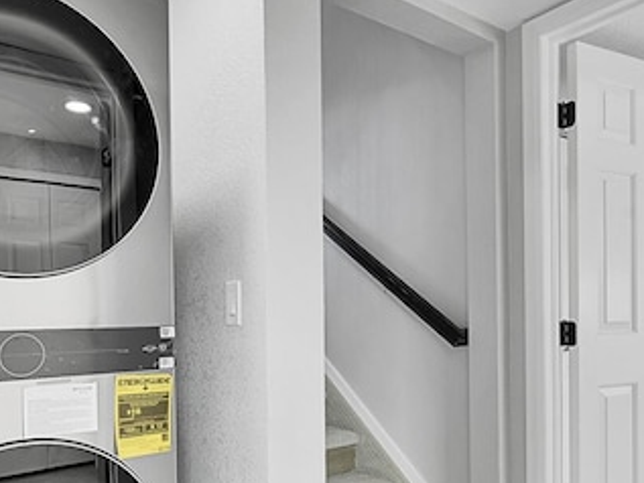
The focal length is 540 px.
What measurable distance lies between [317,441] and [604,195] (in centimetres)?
144

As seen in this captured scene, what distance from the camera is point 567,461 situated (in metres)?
1.99

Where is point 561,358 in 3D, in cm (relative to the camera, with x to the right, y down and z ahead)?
(84, 43, 203)

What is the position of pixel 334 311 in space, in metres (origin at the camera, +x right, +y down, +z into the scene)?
(0.05, 0.38, 2.83)

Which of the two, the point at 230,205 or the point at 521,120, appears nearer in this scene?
the point at 230,205

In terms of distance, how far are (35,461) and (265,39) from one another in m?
1.16

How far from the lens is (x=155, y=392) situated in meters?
1.17

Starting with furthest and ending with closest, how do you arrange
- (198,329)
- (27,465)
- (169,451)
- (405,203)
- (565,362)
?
(405,203) > (565,362) > (198,329) > (169,451) > (27,465)

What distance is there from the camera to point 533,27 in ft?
7.12

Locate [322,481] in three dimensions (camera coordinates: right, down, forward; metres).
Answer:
(0.00, 0.67, 1.44)

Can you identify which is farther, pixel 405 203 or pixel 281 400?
pixel 405 203

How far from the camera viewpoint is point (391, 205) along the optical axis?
262cm

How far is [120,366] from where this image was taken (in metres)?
1.13

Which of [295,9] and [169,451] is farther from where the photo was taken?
[295,9]

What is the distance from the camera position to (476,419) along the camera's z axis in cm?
210

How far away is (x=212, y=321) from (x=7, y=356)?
0.70m

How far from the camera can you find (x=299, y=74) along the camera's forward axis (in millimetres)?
1547

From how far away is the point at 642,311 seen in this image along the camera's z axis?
2206 millimetres

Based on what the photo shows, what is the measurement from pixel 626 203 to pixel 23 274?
2.10 m

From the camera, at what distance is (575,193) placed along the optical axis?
2091 mm

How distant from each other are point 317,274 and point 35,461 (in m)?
0.84

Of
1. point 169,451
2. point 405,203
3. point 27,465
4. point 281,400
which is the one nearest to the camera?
point 27,465

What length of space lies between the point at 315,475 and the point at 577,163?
4.74 ft
